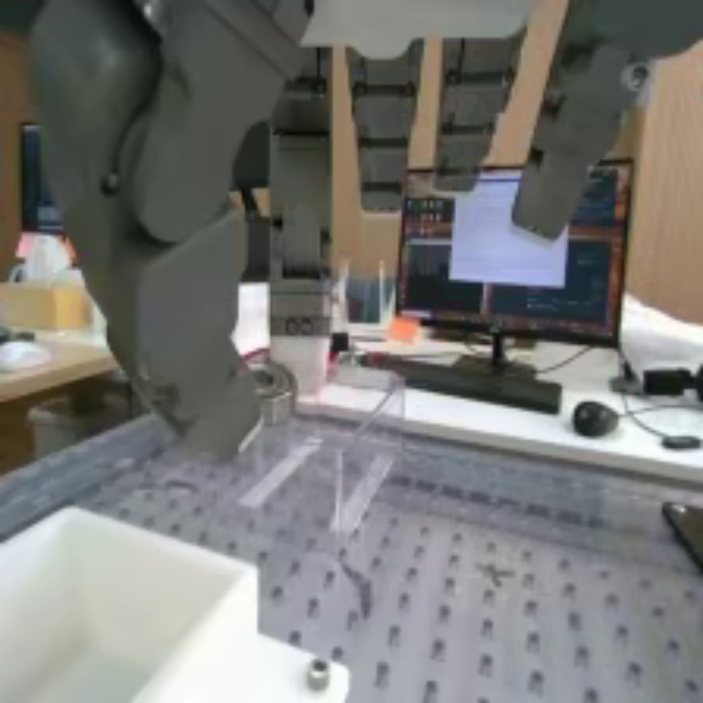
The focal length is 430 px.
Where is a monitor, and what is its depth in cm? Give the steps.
Position in the image: (466, 265)
Endpoints: (403, 238), (622, 254)
Span in pixels = sqrt((622 - 403)^2 + (254 - 238)^2) = 220 px
Actual span ≈ 52.1 cm
Distance from the camera = focal length * actual span / span in pixels = 430 * 52.1 / 220 = 101.8 cm
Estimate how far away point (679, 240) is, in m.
2.17
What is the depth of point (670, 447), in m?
0.70
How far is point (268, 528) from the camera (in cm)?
31.1
